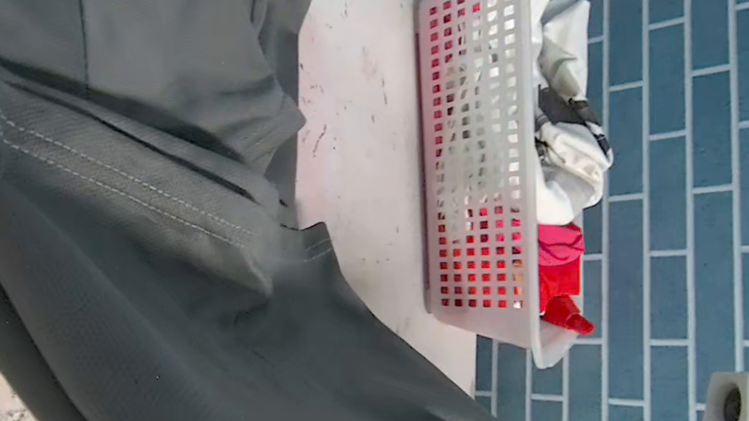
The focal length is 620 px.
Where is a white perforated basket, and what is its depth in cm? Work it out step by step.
Pixel: (473, 25)
Edges: (423, 162), (535, 151)
Size in the image = sqrt((535 - 423)^2 + (162 - 151)^2) = 113 px
Actual size: about 10.2 cm
Depth = focal length * actual size / size in the image = 620 * 10.2 / 113 = 56.0 cm
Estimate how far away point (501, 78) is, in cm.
51.1
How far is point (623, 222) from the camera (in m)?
0.725
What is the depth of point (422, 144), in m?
0.585
